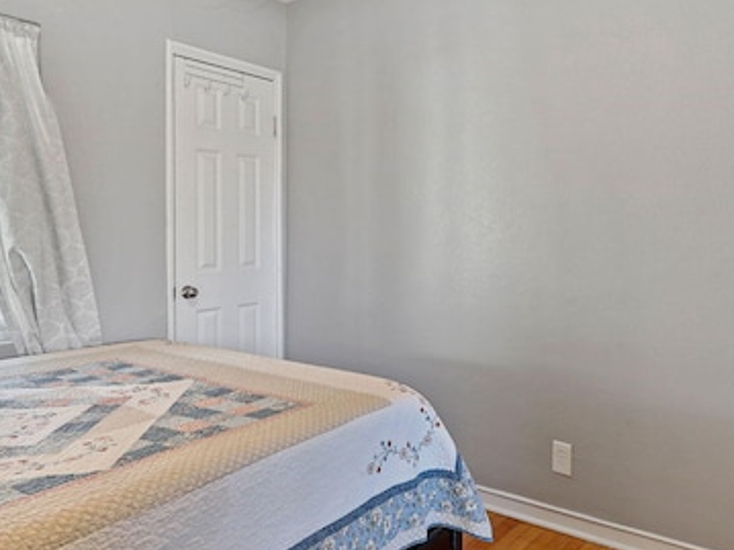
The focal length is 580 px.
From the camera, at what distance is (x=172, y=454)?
1378mm

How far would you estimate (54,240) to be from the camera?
2.46m

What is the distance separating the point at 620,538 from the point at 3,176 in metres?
2.71

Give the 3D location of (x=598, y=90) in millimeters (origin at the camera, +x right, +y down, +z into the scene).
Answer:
(929, -737, 2190)

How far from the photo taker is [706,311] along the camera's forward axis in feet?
6.56

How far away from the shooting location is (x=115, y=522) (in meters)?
1.15

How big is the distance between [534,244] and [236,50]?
75.2 inches

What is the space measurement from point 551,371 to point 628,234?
66cm

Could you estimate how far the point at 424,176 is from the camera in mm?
2789

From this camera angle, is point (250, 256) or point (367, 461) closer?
point (367, 461)

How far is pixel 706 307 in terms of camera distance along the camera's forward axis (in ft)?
6.55

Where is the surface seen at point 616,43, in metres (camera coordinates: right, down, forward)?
(0.99, -0.91, 2.13)

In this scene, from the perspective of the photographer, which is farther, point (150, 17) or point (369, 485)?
point (150, 17)

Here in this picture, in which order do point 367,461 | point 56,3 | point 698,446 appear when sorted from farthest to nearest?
point 56,3
point 698,446
point 367,461

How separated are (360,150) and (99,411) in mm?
1822

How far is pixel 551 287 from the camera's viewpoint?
2392mm

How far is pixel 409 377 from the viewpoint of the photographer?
2.94 m

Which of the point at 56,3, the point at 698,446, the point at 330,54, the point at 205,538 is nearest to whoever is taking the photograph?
the point at 205,538

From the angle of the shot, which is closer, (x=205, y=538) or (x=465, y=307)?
(x=205, y=538)

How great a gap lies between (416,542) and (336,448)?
1.49 feet

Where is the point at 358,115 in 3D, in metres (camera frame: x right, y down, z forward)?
(-0.03, -0.85, 3.04)

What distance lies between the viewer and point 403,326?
2.95 meters

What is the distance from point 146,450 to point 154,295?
1.61 m
